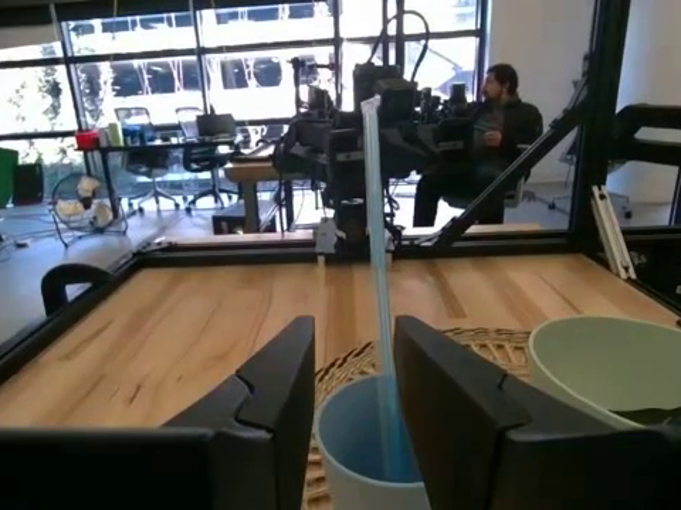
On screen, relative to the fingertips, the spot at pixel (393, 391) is lower.
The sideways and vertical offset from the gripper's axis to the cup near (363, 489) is 10 mm right and 101 mm down.
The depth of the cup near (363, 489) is 192 mm.
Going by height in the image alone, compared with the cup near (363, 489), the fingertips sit higher.
